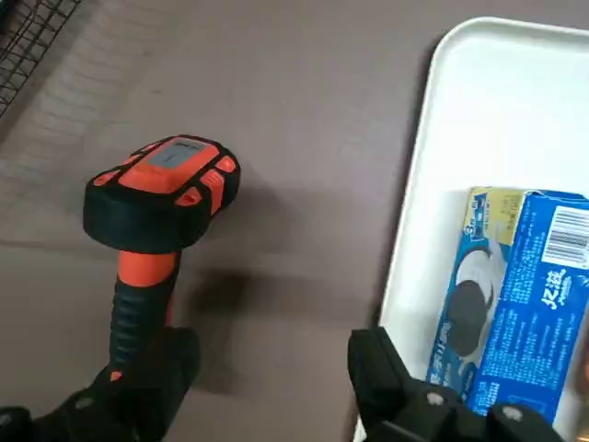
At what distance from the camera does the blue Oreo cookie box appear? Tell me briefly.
The depth is 21.2 cm.
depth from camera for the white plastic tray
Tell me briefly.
Roughly 25.0 cm.
